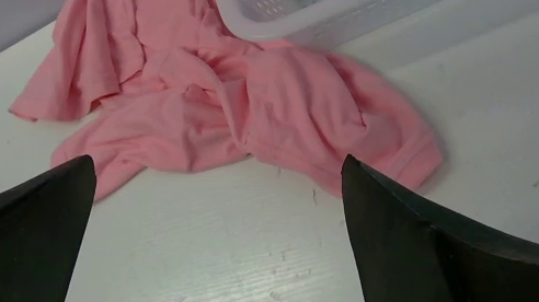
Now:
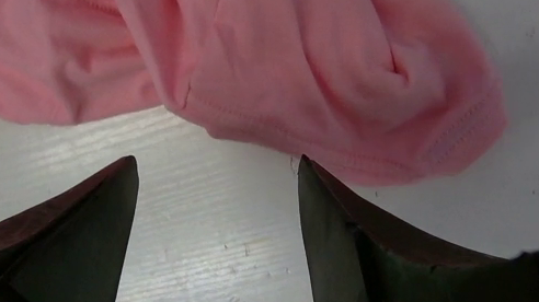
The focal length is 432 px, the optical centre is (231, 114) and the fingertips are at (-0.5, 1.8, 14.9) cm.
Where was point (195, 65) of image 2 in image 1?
[252, 121]
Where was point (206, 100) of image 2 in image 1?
[256, 139]
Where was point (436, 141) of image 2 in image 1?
[390, 169]
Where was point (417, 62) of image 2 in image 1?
[375, 122]
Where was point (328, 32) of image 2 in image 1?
[322, 105]
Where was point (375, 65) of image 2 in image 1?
[348, 121]
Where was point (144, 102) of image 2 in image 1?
[229, 156]
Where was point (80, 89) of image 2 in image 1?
[194, 146]
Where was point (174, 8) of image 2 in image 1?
[246, 98]
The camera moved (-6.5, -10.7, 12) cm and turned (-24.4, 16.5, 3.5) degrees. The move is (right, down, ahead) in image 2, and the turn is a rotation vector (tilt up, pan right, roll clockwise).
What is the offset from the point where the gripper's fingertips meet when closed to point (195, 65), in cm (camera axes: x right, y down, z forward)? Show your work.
Same point in image 1: (252, 121)
Lens distortion: small
Corrected for the turn = (252, 121) rotated by (24.4, -16.5, -3.5) degrees = (114, -75)
Parallax in y = -75 - 65 = -140 px
Pixels from centre = -75 - 114 = -189 px
Depth = (focal length × move down - pixels from centre × move ahead) / parallax = (432 × (-10.7) - (-189) × 12) / (-140) = (-4622.4 - (-2268)) / (-140) = -2354.4 / (-140) = 16.8 cm
Right of the camera = (x - centre x) × depth / focal length = (195 - 231) × 16.8 / 432 = -1.4 cm
Down from the camera = (y - centre y) × depth / focal length = (65 - 114) × 16.8 / 432 = -1.9 cm
Offset = (right, down, depth) - fingertips = (-1.4, -1.9, 16.8) - (-0.5, 1.8, 14.9) = (-0.9, -3.7, 1.9) cm
Would closing now pinch that exact spot? no
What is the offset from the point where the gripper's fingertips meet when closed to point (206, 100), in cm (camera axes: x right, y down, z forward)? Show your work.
Same point in image 1: (256, 139)
Lens distortion: small
Corrected for the turn = (256, 139) rotated by (24.4, -16.5, -3.5) degrees = (121, -53)
Parallax in y = -53 - 100 = -153 px
Pixels from centre = -53 - 114 = -167 px
Depth = (focal length × move down - pixels from centre × move ahead) / parallax = (432 × (-10.7) - (-167) × 12) / (-153) = (-4622.4 - (-2004)) / (-153) = -2618.4 / (-153) = 17.1 cm
Right of the camera = (x - centre x) × depth / focal length = (206 - 231) × 17.1 / 432 = -1.0 cm
Down from the camera = (y - centre y) × depth / focal length = (100 - 114) × 17.1 / 432 = -0.6 cm
Offset = (right, down, depth) - fingertips = (-1.0, -0.6, 17.1) - (-0.5, 1.8, 14.9) = (-0.5, -2.4, 2.2) cm
Would closing now pinch that exact spot? no
